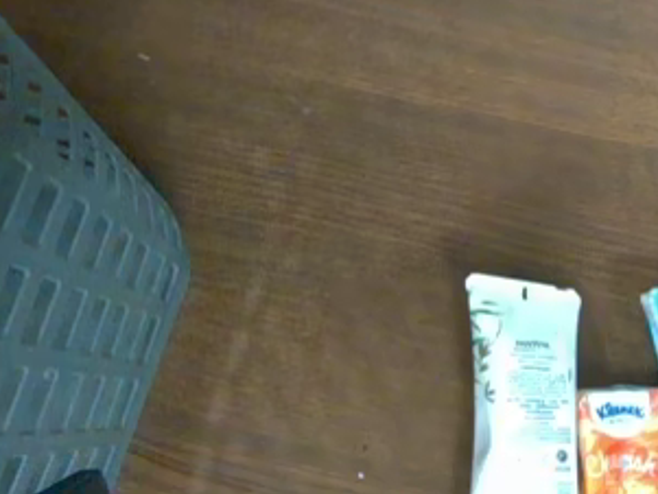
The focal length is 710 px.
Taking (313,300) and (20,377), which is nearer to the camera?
(20,377)

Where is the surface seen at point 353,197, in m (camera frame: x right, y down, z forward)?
(0.017, -0.033, 0.478)

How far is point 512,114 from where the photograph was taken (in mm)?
467

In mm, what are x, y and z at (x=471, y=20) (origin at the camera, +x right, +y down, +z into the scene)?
(100, -160, 492)

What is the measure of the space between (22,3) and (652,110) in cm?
46.5

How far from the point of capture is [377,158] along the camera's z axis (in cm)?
48.1

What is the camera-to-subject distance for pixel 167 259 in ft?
1.430

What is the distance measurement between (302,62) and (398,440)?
0.268 meters

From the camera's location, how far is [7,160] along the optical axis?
0.272 metres

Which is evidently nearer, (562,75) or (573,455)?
(573,455)

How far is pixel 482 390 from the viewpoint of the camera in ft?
1.298

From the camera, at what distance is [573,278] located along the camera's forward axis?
1.407ft

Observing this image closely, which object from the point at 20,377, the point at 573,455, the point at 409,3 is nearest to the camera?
the point at 20,377

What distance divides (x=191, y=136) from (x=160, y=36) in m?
0.085

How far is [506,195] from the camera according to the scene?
0.453 m

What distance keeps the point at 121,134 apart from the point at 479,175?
0.822ft

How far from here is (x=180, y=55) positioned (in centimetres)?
53.6

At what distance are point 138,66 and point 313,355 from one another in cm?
24.7

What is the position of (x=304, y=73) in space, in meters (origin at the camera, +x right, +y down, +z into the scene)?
(-0.015, -0.121, 0.510)

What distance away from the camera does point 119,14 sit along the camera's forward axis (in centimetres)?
55.7

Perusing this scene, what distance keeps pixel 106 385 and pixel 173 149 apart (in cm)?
18.1

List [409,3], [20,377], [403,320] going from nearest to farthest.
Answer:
[20,377]
[403,320]
[409,3]

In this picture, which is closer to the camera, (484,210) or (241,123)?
(484,210)
